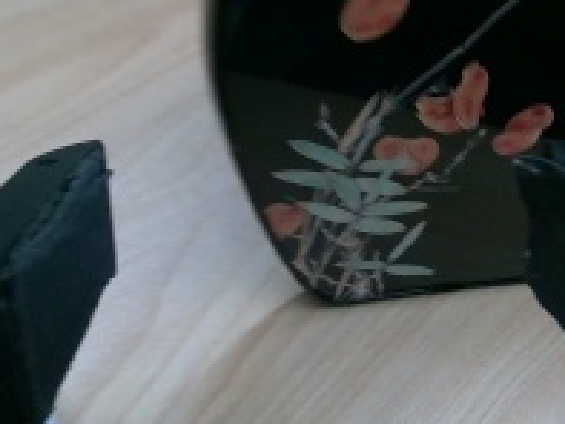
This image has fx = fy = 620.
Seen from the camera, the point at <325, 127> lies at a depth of 163mm.
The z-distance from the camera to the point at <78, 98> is 258mm.
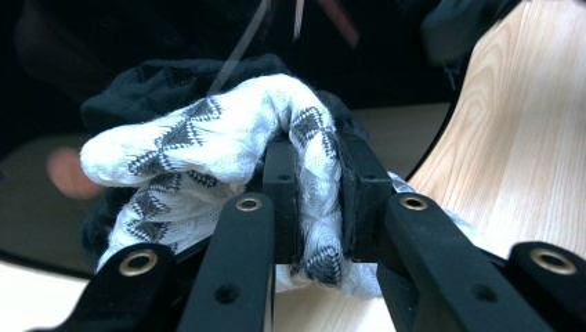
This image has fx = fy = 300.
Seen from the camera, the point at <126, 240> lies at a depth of 93mm.
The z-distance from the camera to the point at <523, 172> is 219mm.
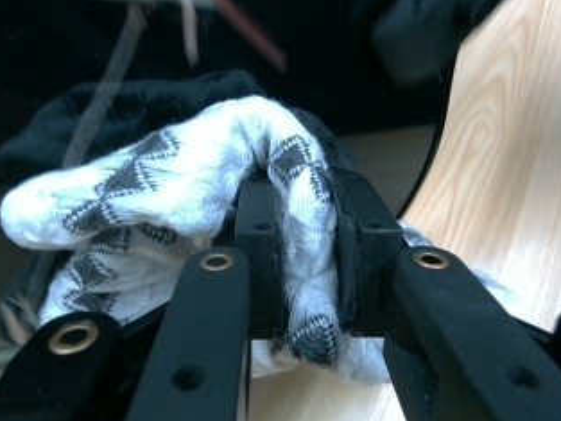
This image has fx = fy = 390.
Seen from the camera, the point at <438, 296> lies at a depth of 65mm.
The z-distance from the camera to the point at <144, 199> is 78mm.
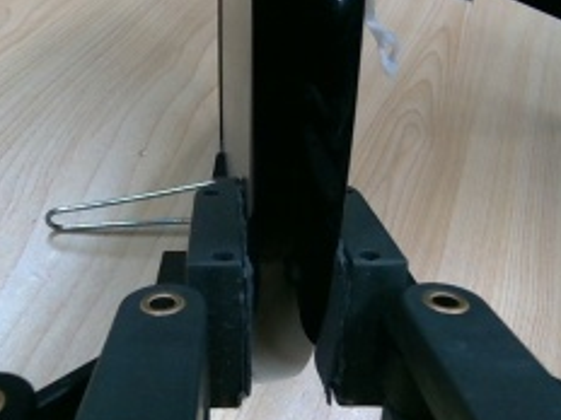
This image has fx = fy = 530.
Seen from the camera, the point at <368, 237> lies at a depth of 92mm.
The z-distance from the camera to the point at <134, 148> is 253mm.
